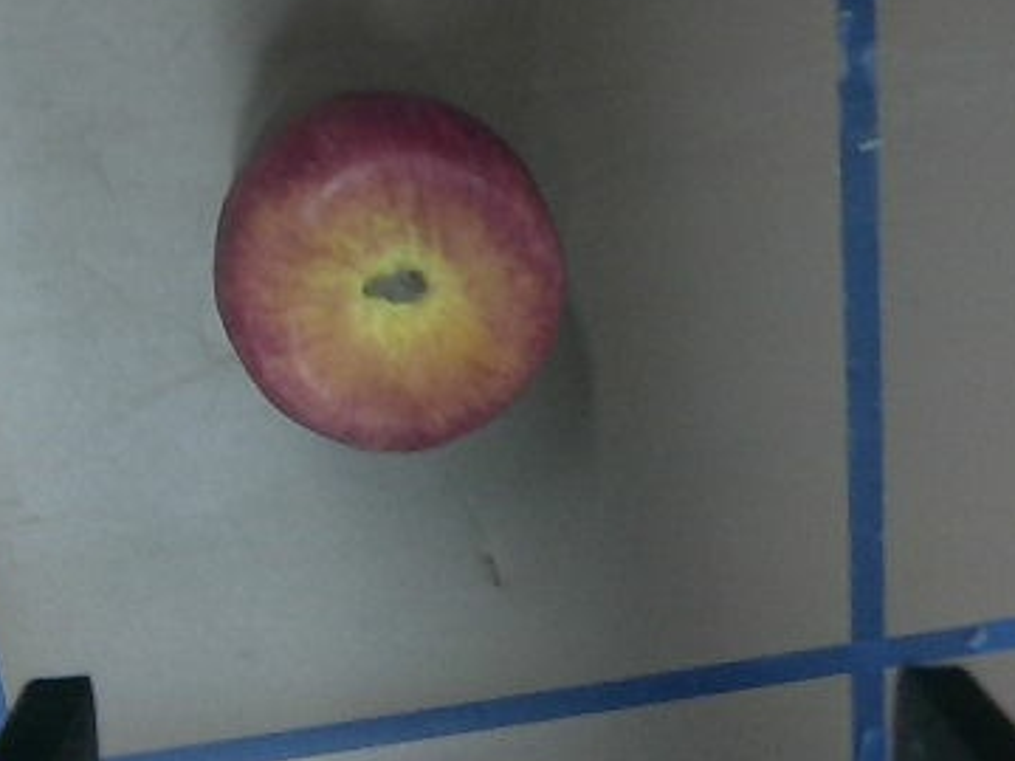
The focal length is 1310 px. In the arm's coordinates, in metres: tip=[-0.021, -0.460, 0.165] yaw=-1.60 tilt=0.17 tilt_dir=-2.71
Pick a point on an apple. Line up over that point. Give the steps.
Apple: pixel (387, 240)
Where the gripper would land: (409, 381)
Gap right in the image ≈ -0.004 m
Gap up in the image ≈ 0.029 m
Image right, in the arm's axes = (cos(yaw), sin(yaw)) = (cos(-1.60), sin(-1.60)) = (-0.029, -1.000)
Image up, in the arm's axes = (-sin(yaw), cos(yaw)) = (1.000, -0.029)
Move = gap right × image right + gap up × image up = -0.004 × (-0.029, -1.000) + 0.029 × (1.000, -0.029) = (0.029, 0.003) m
New position = tip + move = (-0.021, -0.460) + (0.029, 0.003) = (0.008, -0.457) m
Length of the move = √(0.029² + 0.003²) = 0.029 m
Already lined up (within 0.02 m)? 0.029 ≥ 0.02, so no
